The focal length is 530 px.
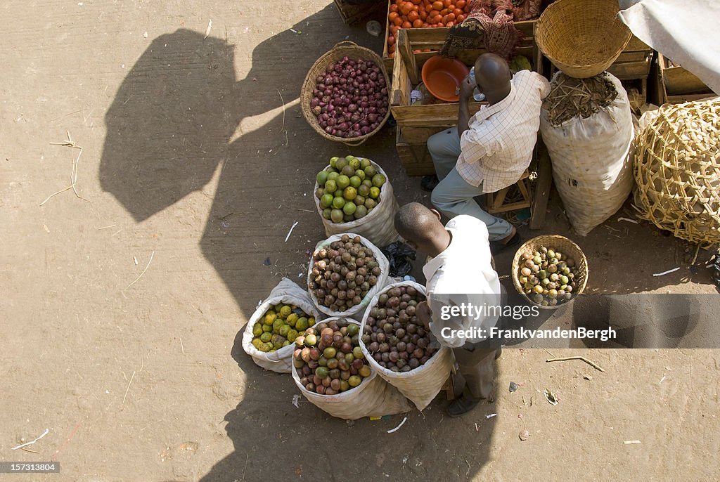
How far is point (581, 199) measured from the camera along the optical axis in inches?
174

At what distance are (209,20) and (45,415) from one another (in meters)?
4.82

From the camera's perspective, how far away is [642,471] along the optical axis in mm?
3936

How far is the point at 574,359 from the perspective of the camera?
4.39 m

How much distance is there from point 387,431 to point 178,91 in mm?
4523

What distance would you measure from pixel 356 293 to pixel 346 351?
483mm

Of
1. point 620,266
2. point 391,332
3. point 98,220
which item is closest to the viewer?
point 391,332

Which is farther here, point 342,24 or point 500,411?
point 342,24

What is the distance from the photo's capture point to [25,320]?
5344 mm

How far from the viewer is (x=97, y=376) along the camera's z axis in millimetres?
4980

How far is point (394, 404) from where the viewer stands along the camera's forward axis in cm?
431

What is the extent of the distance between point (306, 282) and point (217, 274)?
919 millimetres

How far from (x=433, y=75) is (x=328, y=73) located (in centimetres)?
116

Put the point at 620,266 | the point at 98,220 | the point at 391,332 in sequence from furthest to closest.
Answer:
1. the point at 98,220
2. the point at 620,266
3. the point at 391,332

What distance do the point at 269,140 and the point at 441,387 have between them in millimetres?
3190

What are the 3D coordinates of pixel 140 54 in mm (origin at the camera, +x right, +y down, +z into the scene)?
(-2734, -2330, 6645)

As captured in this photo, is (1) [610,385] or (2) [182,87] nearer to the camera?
(1) [610,385]

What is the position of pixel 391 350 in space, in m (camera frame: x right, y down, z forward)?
(0.22, 0.78, 3.79)

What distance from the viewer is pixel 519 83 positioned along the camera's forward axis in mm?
3824

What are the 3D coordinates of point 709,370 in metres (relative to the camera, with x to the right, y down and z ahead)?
(2.74, 1.02, 4.17)

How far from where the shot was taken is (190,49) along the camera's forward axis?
653cm

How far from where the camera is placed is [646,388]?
4.19 m
